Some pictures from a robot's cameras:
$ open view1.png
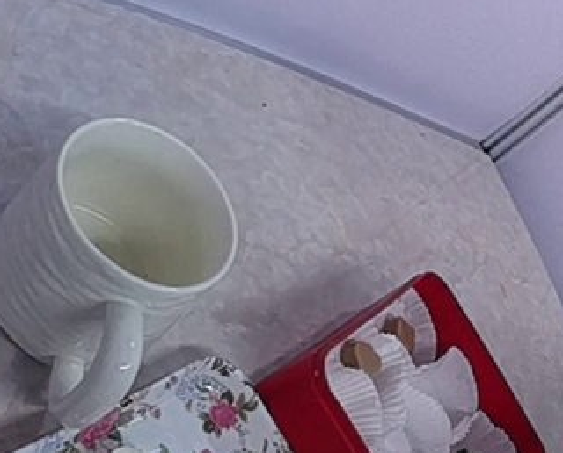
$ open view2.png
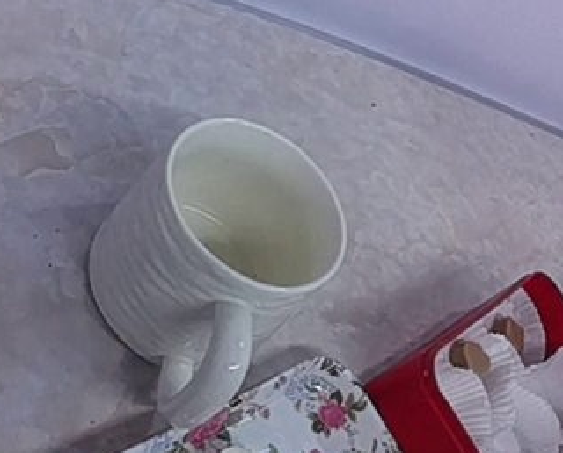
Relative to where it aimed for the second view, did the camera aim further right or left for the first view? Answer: right
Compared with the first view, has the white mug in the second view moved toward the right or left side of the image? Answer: right
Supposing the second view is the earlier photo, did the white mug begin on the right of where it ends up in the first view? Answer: yes
